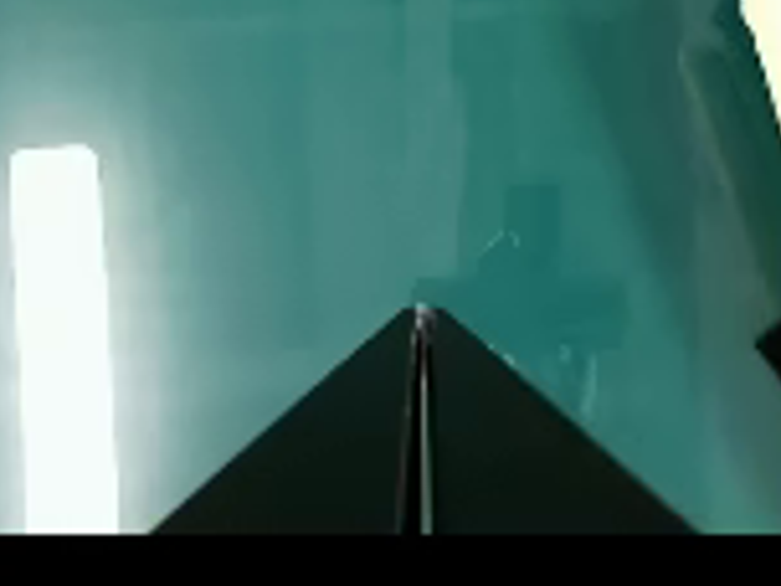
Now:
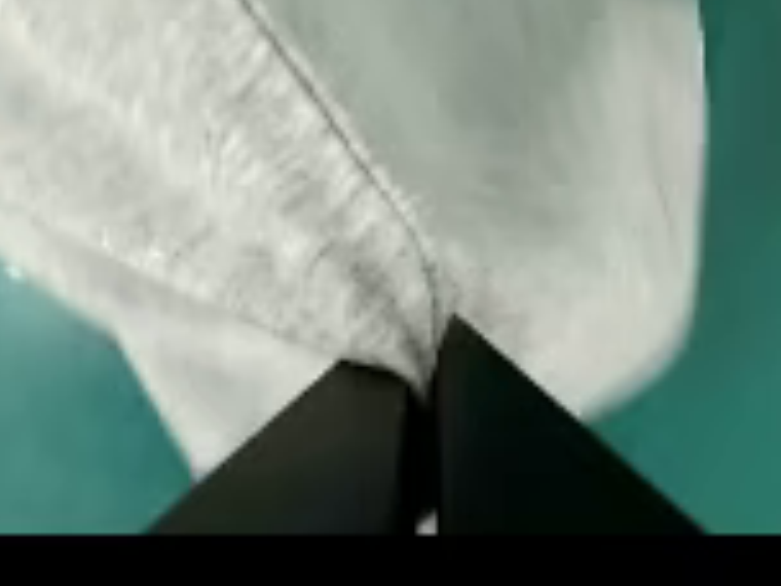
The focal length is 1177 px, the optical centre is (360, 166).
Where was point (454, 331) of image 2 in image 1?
on the gripper
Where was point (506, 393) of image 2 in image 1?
on the gripper
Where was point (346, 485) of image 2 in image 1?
on the gripper
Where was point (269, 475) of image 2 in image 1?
on the gripper
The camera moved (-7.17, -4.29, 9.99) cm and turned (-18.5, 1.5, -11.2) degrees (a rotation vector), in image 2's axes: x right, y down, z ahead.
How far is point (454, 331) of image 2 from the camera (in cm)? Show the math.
In image 1: it moves with the camera, so can't triangulate
Estimated depth ≈ 15.7 cm
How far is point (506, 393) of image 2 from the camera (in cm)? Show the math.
In image 1: it moves with the camera, so can't triangulate
Estimated depth ≈ 13.4 cm
